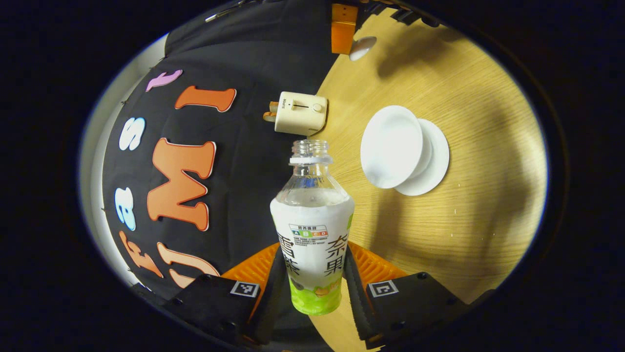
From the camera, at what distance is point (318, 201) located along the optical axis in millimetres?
96

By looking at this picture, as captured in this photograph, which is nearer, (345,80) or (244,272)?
(244,272)

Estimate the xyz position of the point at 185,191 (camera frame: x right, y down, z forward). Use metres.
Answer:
(-0.500, 0.056, 0.464)

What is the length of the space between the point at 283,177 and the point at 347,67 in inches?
19.77

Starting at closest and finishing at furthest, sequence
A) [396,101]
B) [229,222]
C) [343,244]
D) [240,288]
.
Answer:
[240,288], [343,244], [396,101], [229,222]

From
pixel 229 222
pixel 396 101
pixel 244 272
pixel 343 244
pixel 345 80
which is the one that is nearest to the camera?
pixel 244 272

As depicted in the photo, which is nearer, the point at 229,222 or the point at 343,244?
the point at 343,244

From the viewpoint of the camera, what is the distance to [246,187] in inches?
22.44

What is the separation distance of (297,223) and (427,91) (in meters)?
0.20

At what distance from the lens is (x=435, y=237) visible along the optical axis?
0.11m

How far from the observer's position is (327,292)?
0.11 meters

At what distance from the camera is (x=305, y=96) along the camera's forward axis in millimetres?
435

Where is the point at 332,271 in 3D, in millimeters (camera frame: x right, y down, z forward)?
(16, 85, 106)

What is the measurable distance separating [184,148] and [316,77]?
678mm

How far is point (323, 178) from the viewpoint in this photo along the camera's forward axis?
11.0cm

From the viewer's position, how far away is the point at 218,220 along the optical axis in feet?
1.66

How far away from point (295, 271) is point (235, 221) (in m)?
0.52

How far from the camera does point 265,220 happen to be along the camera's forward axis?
0.58m

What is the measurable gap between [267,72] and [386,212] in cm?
69.6

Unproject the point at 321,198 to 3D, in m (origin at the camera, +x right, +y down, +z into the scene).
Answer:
(0.006, 0.014, 0.098)

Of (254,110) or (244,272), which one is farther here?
(254,110)

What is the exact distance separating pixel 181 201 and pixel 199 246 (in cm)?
21.6

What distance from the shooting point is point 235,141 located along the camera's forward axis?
0.54 metres
